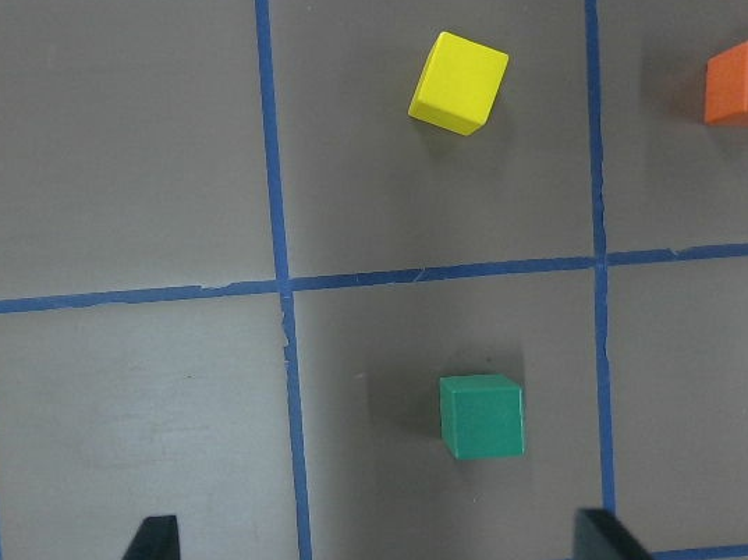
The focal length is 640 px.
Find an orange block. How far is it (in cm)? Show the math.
Location: (738, 84)
Opposite edges: (732, 46), (732, 126)
Size in the image = 126 - 46 = 80 px
Real size ≈ 5.5 cm
Depth = focal length · real size / size in the image = 640 · 5.5 / 80 = 44.0 cm
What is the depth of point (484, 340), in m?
0.49
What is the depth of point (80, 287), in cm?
48.8
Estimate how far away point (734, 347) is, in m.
0.50
